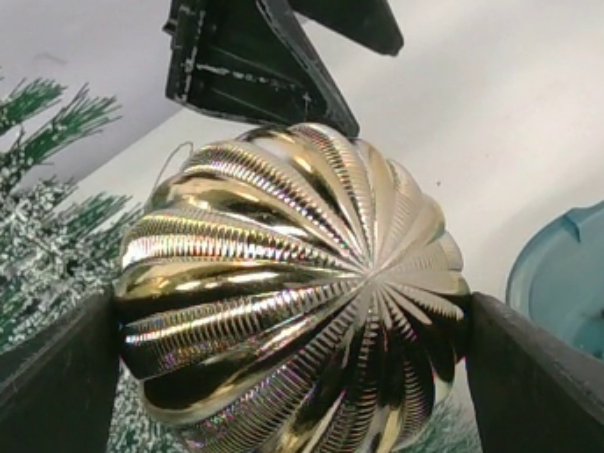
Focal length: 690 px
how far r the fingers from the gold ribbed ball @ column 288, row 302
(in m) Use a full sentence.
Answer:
From the end effector fingertips to the gold ribbed ball @ column 288, row 302 it is 0.026 meters.
